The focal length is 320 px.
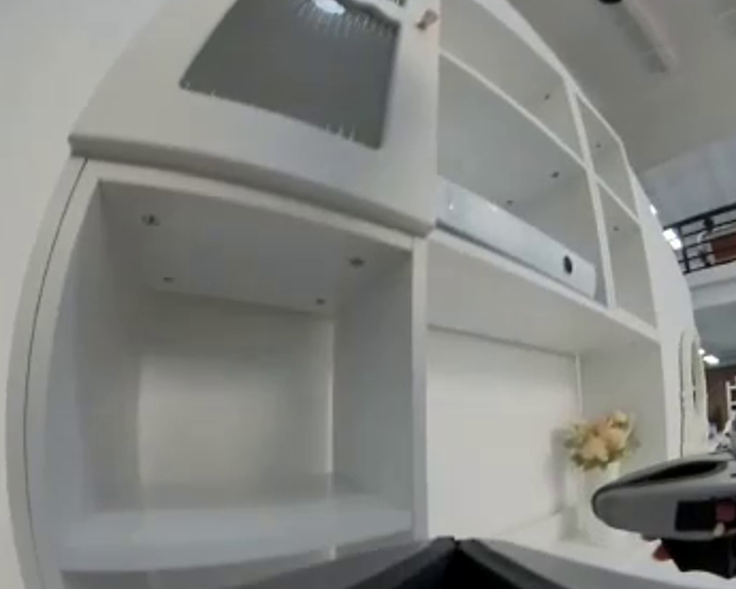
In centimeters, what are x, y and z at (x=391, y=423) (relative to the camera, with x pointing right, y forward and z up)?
(1.8, 28.2, -11.8)

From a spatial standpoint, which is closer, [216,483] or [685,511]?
[685,511]

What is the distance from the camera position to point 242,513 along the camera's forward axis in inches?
9.29

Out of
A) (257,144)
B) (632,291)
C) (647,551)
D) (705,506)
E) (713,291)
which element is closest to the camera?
(705,506)

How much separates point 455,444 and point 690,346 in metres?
1.939

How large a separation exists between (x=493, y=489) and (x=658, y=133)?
574.6 cm

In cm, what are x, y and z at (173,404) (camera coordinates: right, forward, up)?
(-25.4, 38.9, -12.5)

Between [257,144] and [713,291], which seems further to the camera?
[713,291]

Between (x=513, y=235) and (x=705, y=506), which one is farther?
(x=513, y=235)

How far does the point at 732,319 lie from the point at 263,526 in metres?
5.711

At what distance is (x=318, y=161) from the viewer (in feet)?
0.874

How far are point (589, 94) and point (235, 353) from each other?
19.605 feet

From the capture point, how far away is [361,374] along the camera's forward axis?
36.5cm

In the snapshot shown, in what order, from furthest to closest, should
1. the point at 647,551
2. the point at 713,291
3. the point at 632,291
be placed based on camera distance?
the point at 713,291 > the point at 632,291 > the point at 647,551

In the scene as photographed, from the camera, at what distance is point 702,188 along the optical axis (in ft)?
10.972

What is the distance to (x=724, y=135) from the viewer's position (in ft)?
9.162

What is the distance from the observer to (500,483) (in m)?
0.536

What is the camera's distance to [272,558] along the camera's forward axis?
176mm

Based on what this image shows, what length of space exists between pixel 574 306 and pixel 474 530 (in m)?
0.459

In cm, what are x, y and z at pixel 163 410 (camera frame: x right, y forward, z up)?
(-26.7, 38.2, -13.1)

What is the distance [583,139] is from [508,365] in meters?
0.544

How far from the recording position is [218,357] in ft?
1.407

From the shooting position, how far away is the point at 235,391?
16.64 inches
